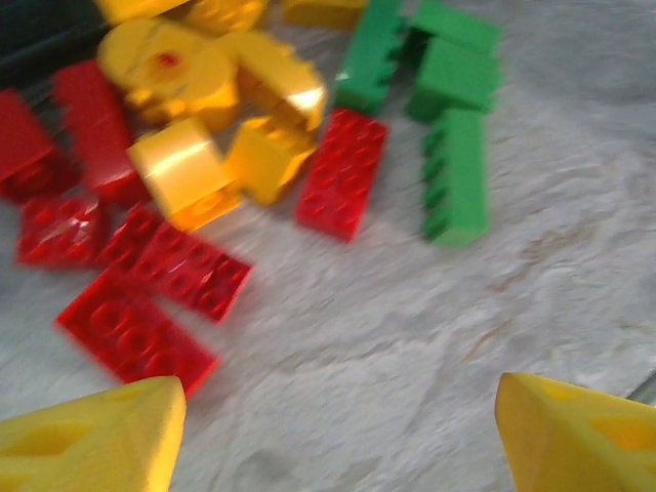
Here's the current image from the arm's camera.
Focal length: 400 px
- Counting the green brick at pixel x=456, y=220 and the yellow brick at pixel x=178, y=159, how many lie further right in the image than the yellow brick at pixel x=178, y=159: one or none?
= one
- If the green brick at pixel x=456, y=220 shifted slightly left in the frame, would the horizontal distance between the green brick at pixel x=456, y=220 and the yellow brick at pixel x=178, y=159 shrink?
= yes
